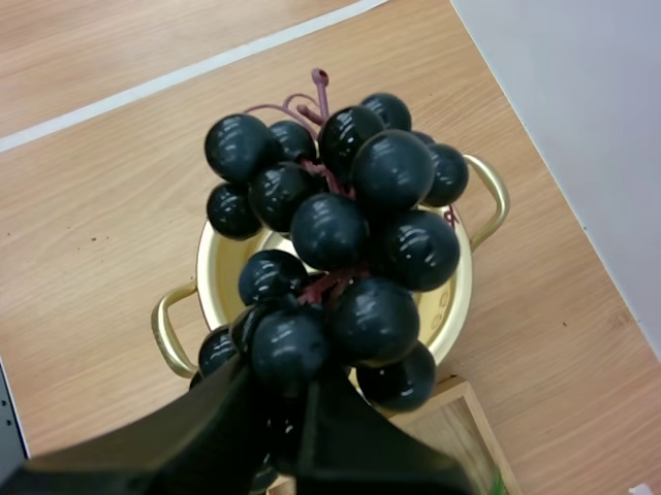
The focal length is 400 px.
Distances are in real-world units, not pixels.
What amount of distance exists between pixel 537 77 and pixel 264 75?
0.727 feet

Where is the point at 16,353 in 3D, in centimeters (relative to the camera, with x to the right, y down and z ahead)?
(-23.7, 7.6, 29.5)

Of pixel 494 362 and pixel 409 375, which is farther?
pixel 494 362

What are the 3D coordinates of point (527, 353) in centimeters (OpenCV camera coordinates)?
(14.9, 7.8, 30.5)

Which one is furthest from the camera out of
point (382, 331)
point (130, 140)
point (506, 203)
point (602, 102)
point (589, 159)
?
point (130, 140)

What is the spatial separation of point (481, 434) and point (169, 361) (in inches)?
8.17

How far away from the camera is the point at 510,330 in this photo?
0.308m

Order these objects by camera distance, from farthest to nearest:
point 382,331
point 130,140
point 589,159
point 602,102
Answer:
point 130,140 → point 589,159 → point 602,102 → point 382,331

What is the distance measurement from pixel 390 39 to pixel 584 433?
14.07 inches

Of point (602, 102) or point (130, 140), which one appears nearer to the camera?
point (602, 102)

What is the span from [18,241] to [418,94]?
0.349 meters

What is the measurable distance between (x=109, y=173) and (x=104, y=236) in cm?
5.3

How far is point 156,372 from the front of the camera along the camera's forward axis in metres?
0.296

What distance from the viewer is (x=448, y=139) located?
0.338m

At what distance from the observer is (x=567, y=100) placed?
0.943ft

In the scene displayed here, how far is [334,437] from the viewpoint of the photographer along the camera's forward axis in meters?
0.062

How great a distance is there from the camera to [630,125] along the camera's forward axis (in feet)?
0.816

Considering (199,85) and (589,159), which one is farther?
(199,85)

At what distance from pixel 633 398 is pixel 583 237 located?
0.127 meters

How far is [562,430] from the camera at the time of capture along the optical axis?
0.294 m

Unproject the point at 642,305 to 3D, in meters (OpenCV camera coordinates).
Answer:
(0.236, 0.041, 0.302)

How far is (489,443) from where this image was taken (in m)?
0.268

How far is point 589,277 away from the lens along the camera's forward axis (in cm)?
31.8
